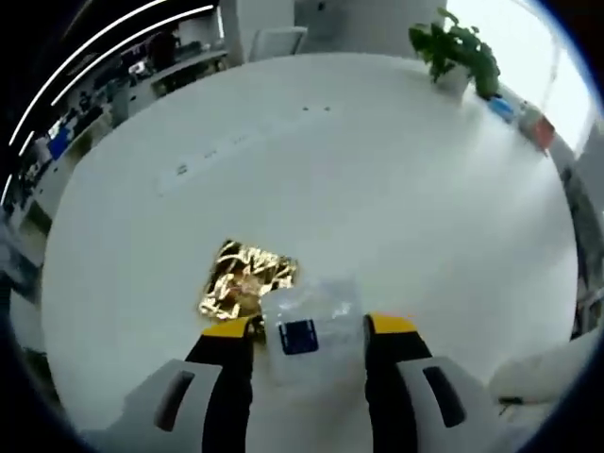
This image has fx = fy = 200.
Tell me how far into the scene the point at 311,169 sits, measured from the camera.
Maybe 7.9 inches.
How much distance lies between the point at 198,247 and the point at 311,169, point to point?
Around 5.2 inches.
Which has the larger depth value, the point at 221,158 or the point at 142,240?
The point at 221,158 lies farther out.
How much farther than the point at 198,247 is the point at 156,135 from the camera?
The point at 156,135 is 5.1 inches farther back.
